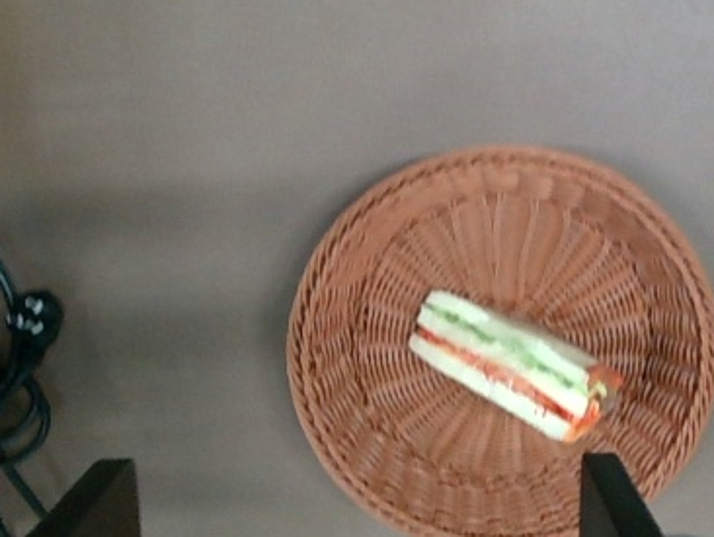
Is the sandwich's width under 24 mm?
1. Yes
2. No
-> 2.
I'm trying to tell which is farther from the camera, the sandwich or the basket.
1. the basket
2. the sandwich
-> 1.
